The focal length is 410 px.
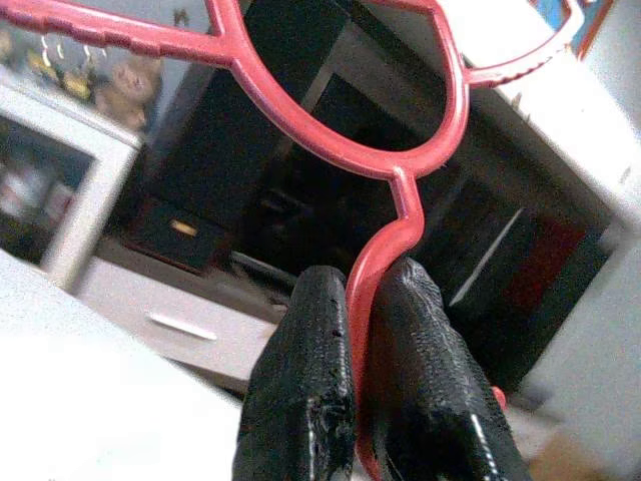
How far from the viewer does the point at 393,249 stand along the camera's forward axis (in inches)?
3.52

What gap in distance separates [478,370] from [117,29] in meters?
0.093

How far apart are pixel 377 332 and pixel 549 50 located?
4.98 inches

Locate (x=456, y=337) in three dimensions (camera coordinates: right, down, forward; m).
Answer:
(0.023, 0.017, 0.069)

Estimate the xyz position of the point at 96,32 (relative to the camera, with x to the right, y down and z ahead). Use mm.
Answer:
(-45, -41, 81)

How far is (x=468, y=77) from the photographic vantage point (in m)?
0.125

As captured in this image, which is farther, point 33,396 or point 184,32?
point 33,396

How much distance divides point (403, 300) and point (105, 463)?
1.245 feet

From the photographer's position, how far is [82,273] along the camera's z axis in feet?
3.411

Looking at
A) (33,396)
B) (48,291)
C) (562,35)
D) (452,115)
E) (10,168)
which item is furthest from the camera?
(10,168)

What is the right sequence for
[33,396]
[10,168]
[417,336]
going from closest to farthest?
[417,336] → [33,396] → [10,168]

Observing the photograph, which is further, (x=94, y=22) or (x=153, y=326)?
(x=153, y=326)

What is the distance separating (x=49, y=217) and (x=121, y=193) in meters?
0.195

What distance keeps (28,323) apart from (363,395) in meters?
0.520

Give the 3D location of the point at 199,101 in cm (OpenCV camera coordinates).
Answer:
(-31.6, -34.8, 104.2)

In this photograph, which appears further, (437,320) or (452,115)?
(452,115)

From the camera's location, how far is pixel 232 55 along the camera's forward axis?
92mm

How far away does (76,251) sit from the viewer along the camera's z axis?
101.3cm

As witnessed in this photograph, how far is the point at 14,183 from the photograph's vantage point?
1.009 metres

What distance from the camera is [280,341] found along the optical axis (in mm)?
68

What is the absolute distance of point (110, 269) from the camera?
1058 mm

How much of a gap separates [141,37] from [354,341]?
0.076 meters

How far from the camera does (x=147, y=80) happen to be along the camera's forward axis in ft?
4.039
